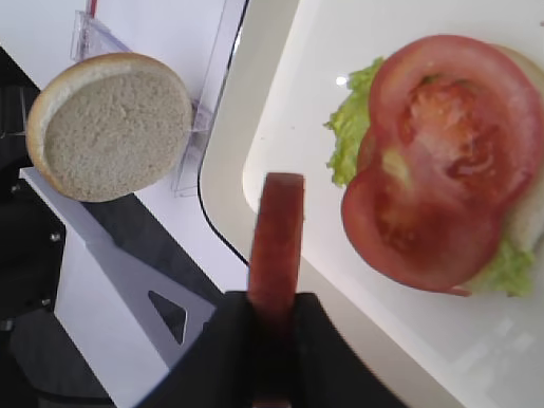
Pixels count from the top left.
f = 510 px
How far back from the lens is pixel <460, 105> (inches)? The camera is separated from pixel <460, 105> by 6.8 inches.
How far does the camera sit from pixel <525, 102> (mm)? Relative to the camera, pixel <525, 102> sits at a depth of 160 millimetres.
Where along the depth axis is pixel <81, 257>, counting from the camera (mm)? The estimated depth of pixel <81, 257> from the camera is 408 millimetres.
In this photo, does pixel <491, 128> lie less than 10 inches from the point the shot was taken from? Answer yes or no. Yes
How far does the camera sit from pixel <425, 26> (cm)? The camera is separated from pixel <425, 26> by 20.2 centimetres.
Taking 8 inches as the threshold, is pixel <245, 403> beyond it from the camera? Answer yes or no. No
